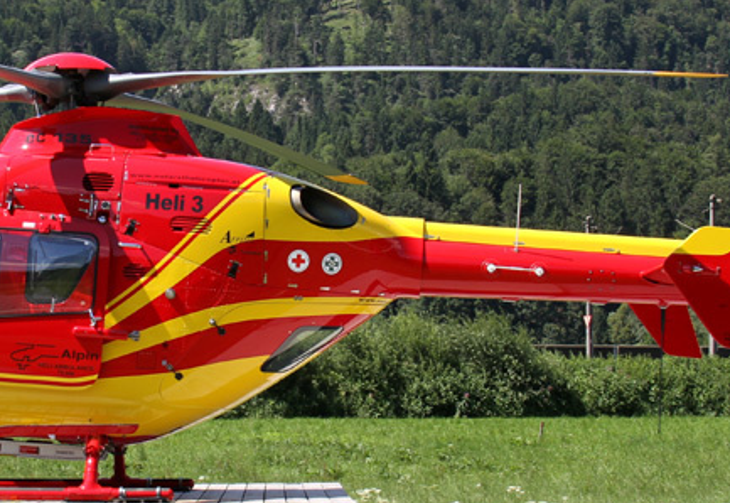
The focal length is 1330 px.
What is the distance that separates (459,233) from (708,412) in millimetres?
36353

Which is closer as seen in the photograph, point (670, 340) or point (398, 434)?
point (670, 340)

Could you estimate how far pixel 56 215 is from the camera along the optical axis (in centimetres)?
1290

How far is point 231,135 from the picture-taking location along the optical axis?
541 inches

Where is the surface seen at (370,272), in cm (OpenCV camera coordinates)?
(4, 22, 1364)

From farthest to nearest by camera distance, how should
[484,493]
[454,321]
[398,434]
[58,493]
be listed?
[454,321] > [398,434] > [484,493] > [58,493]

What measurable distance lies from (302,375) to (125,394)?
106ft

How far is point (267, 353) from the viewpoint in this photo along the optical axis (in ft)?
44.0

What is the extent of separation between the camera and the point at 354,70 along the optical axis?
13129 millimetres

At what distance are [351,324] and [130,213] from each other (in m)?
2.55

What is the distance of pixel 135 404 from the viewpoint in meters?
13.0

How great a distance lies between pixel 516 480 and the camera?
21928 mm

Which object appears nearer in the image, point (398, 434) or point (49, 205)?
point (49, 205)

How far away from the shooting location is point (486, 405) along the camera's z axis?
4668 centimetres

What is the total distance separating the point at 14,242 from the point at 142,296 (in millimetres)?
1354

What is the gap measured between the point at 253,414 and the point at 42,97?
30880mm

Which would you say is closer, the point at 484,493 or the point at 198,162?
the point at 198,162

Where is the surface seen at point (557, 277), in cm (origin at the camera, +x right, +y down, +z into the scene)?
(196, 28, 1384)

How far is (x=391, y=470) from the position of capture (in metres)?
25.9

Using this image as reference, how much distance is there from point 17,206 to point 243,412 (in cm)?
3133

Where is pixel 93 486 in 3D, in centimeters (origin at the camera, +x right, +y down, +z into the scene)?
(-262, 227, 1253)

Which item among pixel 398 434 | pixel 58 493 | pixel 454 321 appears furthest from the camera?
pixel 454 321

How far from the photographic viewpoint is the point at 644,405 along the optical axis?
159 ft
